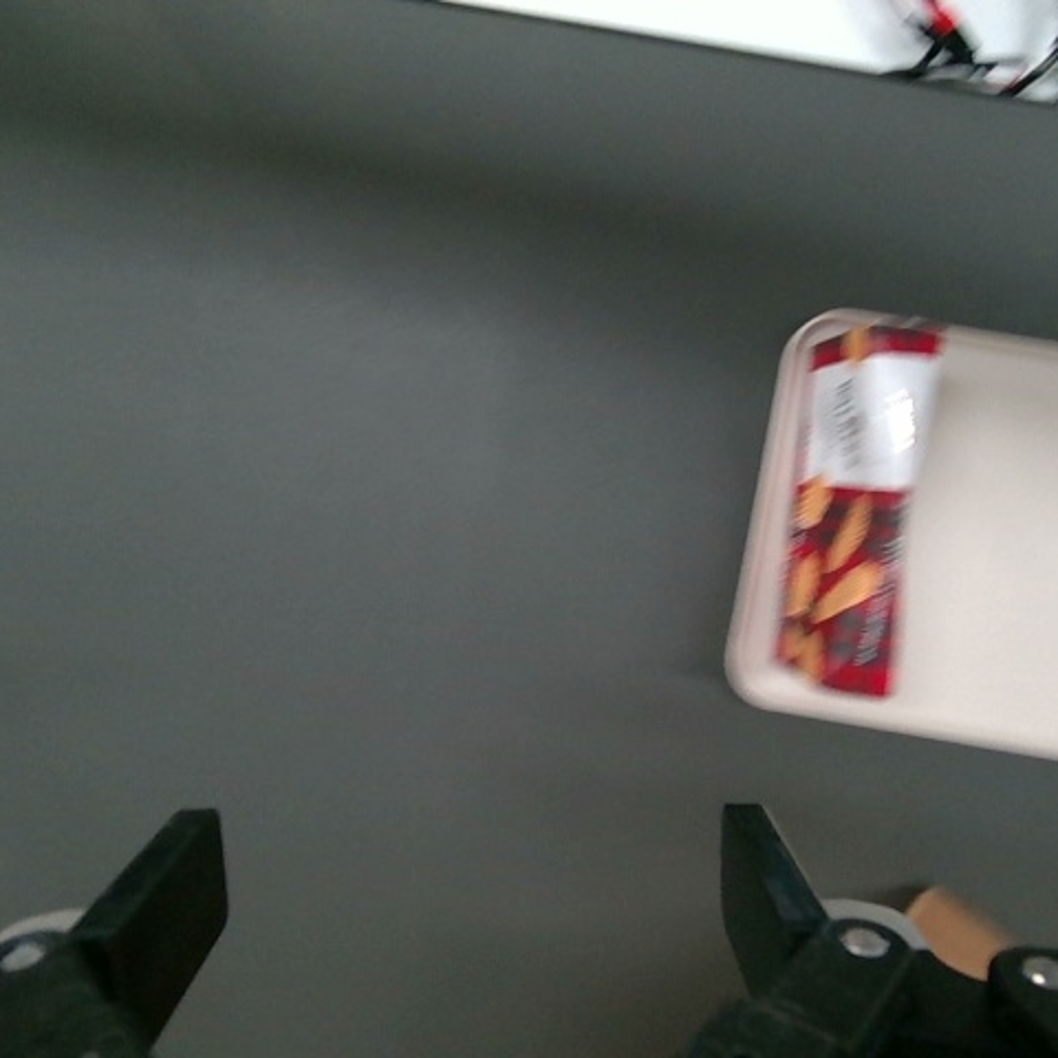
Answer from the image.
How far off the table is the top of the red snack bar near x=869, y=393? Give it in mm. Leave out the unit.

110

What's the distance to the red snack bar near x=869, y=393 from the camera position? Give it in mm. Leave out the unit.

468

